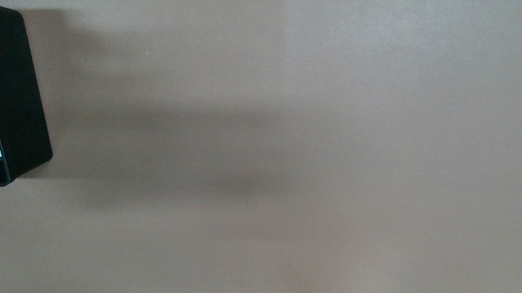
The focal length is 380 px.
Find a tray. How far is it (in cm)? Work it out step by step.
Pixel: (15, 92)
Endpoints: (22, 14), (22, 174)
Apparent size = 174 - 14 = 160 px
Physical size ≈ 22.9 cm
Depth = focal length · physical size / apparent size = 380 · 22.9 / 160 = 54.4 cm
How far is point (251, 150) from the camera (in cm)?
57.9
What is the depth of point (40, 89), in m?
0.565
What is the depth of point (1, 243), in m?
0.651
